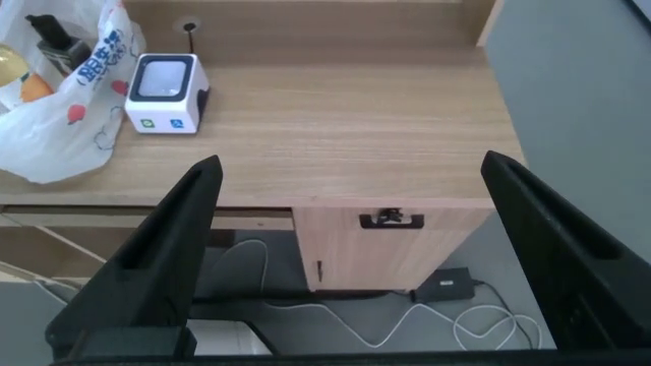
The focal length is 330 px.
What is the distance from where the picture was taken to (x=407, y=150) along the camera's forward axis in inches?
20.28

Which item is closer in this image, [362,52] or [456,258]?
[362,52]

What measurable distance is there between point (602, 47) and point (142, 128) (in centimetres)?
231.0

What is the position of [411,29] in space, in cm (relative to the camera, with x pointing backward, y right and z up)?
(-67.4, 17.0, 30.7)

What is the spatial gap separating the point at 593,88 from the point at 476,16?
1.45 metres

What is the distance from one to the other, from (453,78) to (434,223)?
26.1cm

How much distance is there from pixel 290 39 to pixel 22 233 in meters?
0.88

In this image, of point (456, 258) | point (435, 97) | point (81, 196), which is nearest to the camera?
point (81, 196)

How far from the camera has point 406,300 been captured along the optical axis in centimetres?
109.7

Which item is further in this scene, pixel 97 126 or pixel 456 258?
pixel 456 258

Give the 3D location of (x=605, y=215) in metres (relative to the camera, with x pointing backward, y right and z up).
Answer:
(-1.292, 1.076, -0.129)

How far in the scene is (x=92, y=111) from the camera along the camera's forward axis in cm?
47.1

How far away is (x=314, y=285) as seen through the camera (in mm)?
957

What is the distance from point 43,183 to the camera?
46.9cm

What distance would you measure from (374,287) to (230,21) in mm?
775

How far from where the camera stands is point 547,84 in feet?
5.44

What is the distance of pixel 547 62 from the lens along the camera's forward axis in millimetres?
1747

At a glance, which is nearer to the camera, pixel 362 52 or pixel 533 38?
pixel 362 52

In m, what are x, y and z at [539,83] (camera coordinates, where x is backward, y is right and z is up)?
(-1.662, 1.056, 0.488)

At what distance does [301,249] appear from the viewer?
2.308 ft

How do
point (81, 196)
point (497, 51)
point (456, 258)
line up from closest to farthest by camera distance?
point (81, 196) < point (456, 258) < point (497, 51)

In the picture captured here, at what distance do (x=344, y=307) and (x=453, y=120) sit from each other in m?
0.75

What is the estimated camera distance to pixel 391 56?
62.8 centimetres
